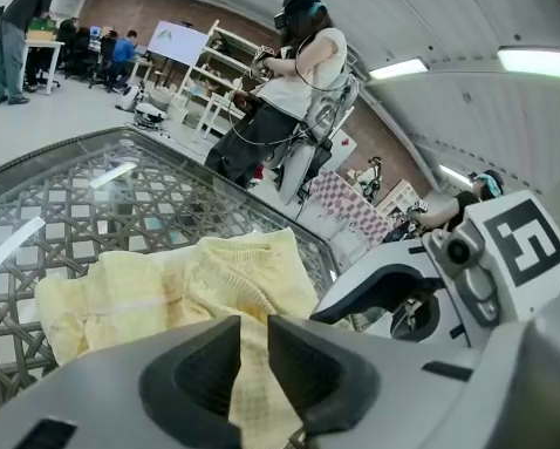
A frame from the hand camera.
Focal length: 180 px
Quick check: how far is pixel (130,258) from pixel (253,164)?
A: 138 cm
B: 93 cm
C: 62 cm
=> B
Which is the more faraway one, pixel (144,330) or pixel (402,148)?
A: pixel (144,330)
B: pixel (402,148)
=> B
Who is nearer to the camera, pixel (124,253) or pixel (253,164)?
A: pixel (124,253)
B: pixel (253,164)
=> A
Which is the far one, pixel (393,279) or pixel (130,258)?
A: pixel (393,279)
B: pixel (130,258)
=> A
